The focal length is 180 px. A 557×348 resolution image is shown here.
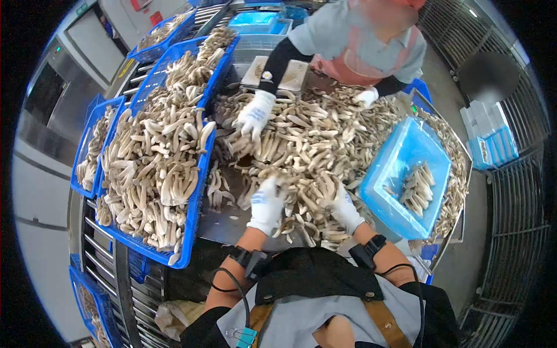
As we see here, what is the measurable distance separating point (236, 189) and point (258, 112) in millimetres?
314

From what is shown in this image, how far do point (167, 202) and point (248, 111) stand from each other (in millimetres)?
365

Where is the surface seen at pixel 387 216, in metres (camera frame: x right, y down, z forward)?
(0.368, 0.133, 0.553)

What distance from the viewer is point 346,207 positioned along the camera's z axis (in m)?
0.429

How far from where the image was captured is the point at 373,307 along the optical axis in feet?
0.609

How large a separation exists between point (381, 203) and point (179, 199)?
0.632m

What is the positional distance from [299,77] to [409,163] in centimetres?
60.7

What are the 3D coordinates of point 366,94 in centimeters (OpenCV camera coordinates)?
(31.1, -32.2, 56.5)

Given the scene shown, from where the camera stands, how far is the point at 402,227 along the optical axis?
533mm

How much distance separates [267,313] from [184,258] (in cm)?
34.5

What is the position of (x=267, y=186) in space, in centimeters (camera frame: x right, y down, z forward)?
(-4.2, 1.6, 43.6)

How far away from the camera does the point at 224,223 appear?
626mm

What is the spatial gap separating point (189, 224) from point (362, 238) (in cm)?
45.6

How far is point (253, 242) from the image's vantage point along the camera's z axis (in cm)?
39.8

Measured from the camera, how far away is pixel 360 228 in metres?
0.395

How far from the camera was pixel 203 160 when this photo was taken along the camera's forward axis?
492mm

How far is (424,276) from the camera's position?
0.757 meters

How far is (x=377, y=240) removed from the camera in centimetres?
37.0
